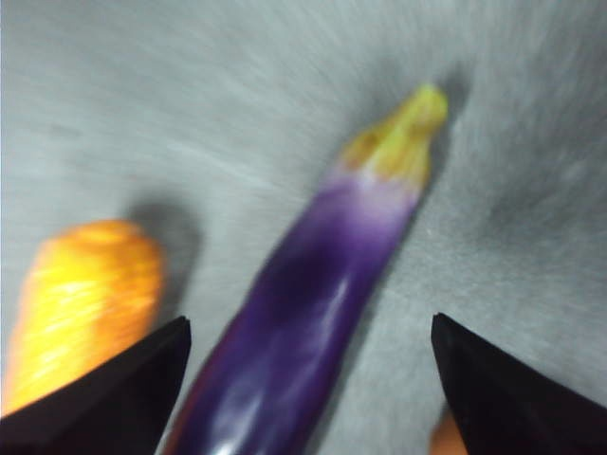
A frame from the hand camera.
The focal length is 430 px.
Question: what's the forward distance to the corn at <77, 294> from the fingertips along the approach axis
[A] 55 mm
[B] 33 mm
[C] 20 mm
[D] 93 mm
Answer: [B] 33 mm

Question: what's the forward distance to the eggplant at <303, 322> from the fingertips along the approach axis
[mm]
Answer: 8 mm

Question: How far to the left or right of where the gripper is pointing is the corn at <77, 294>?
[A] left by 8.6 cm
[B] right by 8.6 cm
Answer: [A] left by 8.6 cm

